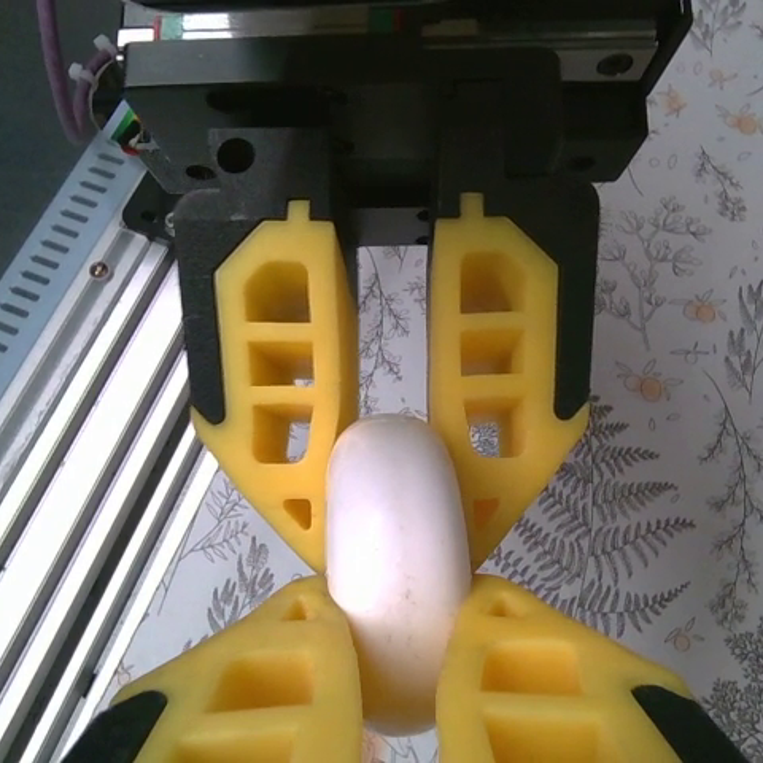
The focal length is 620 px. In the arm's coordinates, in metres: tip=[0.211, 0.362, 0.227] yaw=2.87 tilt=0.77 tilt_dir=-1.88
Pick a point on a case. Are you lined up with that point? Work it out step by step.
Case: pixel (398, 525)
Where the gripper would land if it went straight down: (397, 617)
Error right in the image ≈ -0.001 m
Error up in the image ≈ 0.012 m
Image right, in the arm's axes = (cos(yaw), sin(yaw)) = (cos(2.87), sin(2.87)) = (-0.963, 0.268)
Image up, in the arm's axes = (-sin(yaw), cos(yaw)) = (-0.268, -0.963)
Move = error right · image right + error up · image up = -0.001 · (-0.963, 0.268) + 0.012 · (-0.268, -0.963) = (-0.002, -0.012) m
Target = tip + move = (0.211, 0.362) + (-0.002, -0.012) = (0.209, 0.350) m
Distance to move = √((-0.002)² + (-0.012)²) = 0.012 m
Lined up (within 0.02 m)? 0.012 < 0.02, so yes
